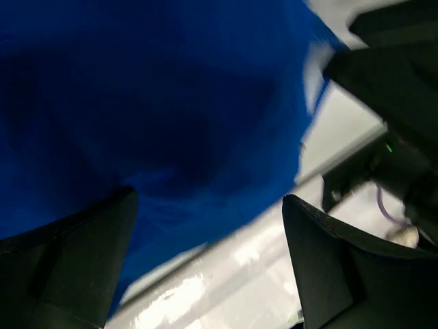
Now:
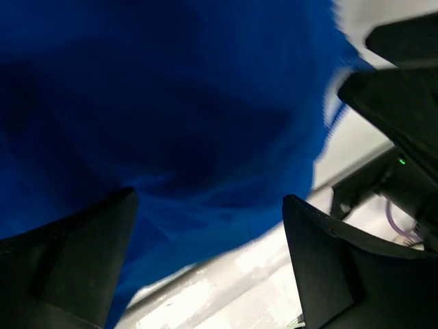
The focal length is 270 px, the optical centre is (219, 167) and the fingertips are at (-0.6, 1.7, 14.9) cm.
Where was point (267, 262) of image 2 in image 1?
[263, 252]
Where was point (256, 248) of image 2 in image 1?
[250, 236]
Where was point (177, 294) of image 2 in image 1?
[174, 287]
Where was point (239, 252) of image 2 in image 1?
[234, 241]
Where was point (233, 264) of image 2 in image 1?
[228, 254]
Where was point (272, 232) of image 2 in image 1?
[264, 216]
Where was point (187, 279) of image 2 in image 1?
[184, 271]
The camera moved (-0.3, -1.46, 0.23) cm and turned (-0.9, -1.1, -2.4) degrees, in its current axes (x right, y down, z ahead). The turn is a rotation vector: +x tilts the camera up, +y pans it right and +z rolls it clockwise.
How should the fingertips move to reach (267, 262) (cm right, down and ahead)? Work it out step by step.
Match in image 1: (263, 252)
Lens distortion: small, but the shift is too small to rely on once the turn is undone
Depth ≈ 35.1 cm
Right of the camera = (x - centre x) · depth / focal length = (267 - 219) · 35.1 / 270 = 6.2 cm
Down from the camera = (y - centre y) · depth / focal length = (262 - 167) · 35.1 / 270 = 12.3 cm
From the fingertips = (right, down, depth) - fingertips = (6.2, 12.3, 35.1) - (-0.6, 1.7, 14.9) = (6.8, 10.6, 20.2) cm
Between the fingers? no
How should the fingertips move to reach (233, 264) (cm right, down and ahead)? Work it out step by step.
Match in image 1: (228, 254)
Lens distortion: small
Without the rotation = (228, 254) rotated by (0.9, 1.1, 2.4) degrees = (230, 250)
Disparity in y = 250 - 264 = -14 px
Pixels from centre = 250 - 167 = 83 px
Depth = (focal length · move down - pixels from centre · move ahead) / disparity = (270 · (-1.46) - 83 · 0.23) / (-14) = (-394.2 - 19.09) / (-14) = -413.29 / (-14) = 29.5 cm
Right of the camera = (x - centre x) · depth / focal length = (233 - 219) · 29.5 / 270 = 1.5 cm
Down from the camera = (y - centre y) · depth / focal length = (264 - 167) · 29.5 / 270 = 10.6 cm
From the fingertips = (right, down, depth) - fingertips = (1.5, 10.6, 29.5) - (-0.6, 1.7, 14.9) = (2.1, 8.9, 14.6) cm
Between the fingers? no
